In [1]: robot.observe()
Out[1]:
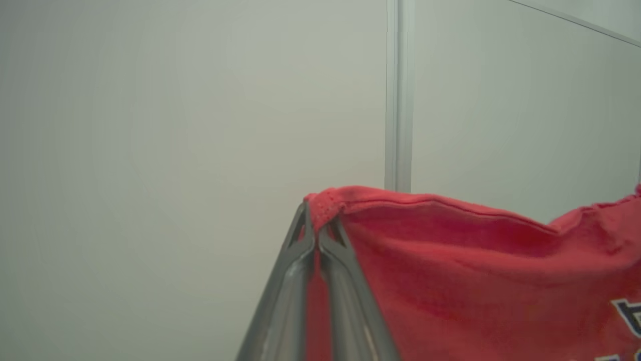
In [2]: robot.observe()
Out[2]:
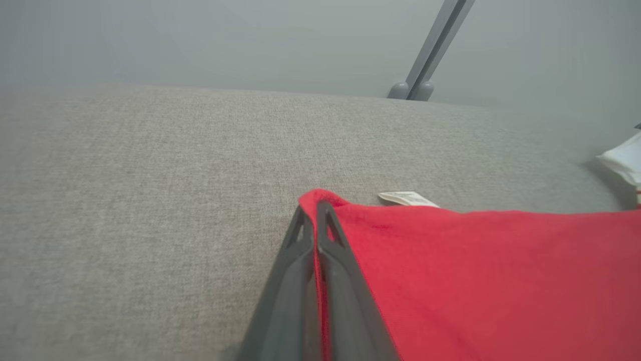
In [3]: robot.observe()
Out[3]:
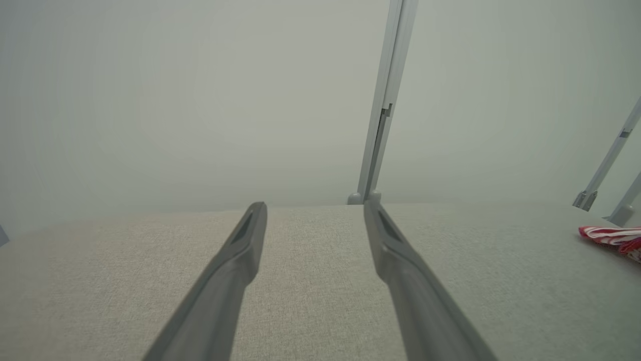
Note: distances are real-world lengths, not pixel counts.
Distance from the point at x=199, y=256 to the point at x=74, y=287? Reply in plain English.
Straight-line distance, the point at x=74, y=287 to the point at x=199, y=256: 12.2 cm.
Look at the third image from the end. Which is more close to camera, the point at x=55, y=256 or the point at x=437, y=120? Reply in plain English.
Between the point at x=437, y=120 and the point at x=55, y=256, the nearer to the camera turns out to be the point at x=55, y=256.
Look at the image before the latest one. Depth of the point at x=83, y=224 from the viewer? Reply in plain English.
In camera coordinates, the point at x=83, y=224 has a depth of 10.7 cm.
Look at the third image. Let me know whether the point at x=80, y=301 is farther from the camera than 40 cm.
nope
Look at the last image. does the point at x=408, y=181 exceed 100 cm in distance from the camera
nope
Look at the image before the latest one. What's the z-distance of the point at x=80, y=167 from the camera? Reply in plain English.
The picture puts the point at x=80, y=167 at a depth of 12.7 cm.
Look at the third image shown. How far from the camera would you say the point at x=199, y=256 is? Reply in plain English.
The camera is separated from the point at x=199, y=256 by 28.5 cm.
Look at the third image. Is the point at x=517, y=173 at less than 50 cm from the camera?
nope
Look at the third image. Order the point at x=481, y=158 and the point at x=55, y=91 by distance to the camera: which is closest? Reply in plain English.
Comparing the point at x=481, y=158 with the point at x=55, y=91, the nearer to the camera is the point at x=55, y=91.
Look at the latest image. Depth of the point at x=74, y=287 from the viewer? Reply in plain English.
In camera coordinates, the point at x=74, y=287 has a depth of 23.4 cm.
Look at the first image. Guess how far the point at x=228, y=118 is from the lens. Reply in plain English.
From the lens, the point at x=228, y=118 is about 39.4 cm away.
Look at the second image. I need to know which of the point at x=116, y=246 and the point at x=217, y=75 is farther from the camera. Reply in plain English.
Comparing the point at x=116, y=246 with the point at x=217, y=75, the object at greater depth is the point at x=217, y=75.
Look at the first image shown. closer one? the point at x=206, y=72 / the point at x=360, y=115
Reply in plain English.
Of the two, the point at x=206, y=72 and the point at x=360, y=115, the one nearest the camera is the point at x=206, y=72.
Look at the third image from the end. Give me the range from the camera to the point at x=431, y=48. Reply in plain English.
The range from the camera to the point at x=431, y=48 is 48.4 cm.
